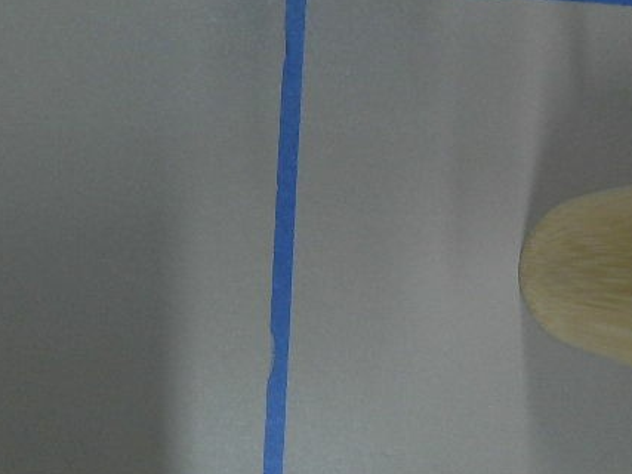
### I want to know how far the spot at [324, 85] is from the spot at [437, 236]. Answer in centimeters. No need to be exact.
10

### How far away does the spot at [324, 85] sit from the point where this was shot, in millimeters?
350

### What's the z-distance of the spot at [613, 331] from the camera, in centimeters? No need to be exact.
26

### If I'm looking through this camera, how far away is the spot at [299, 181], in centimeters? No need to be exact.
35

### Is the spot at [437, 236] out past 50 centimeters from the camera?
no

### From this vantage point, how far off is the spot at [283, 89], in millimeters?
350

